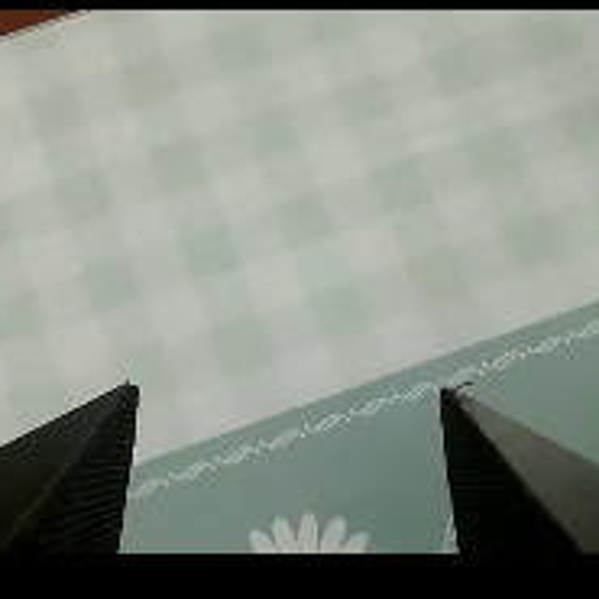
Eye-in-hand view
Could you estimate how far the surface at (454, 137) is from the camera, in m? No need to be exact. 0.60
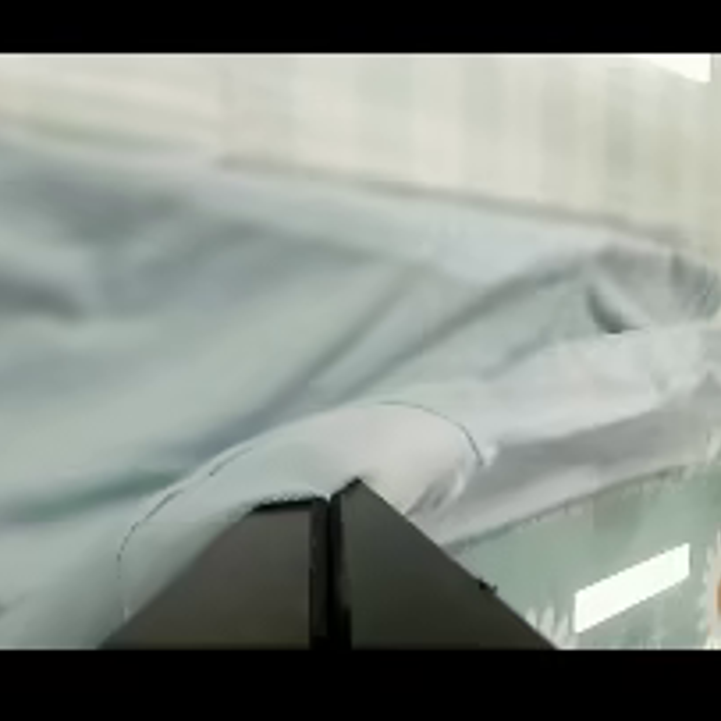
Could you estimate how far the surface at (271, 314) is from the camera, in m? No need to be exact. 0.36
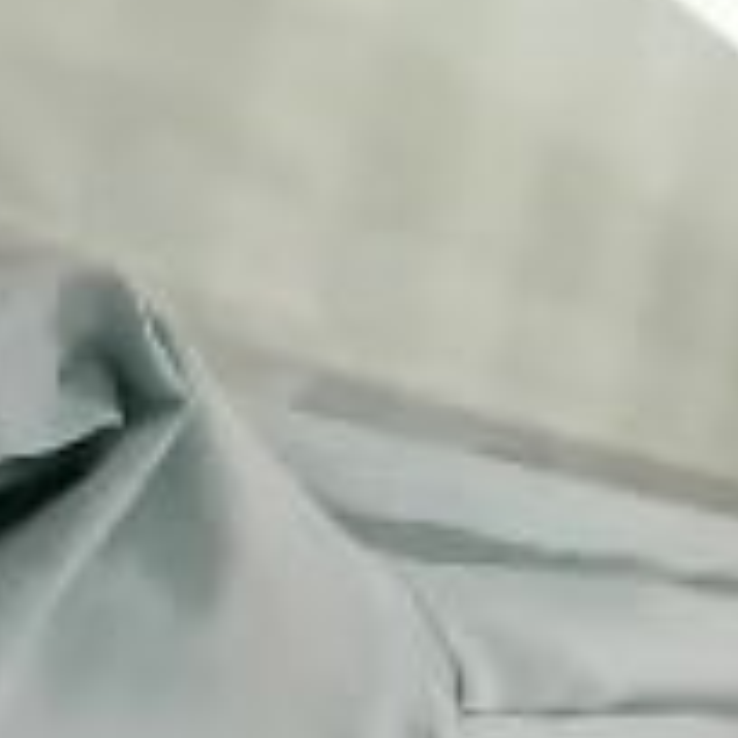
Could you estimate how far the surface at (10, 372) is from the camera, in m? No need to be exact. 0.28
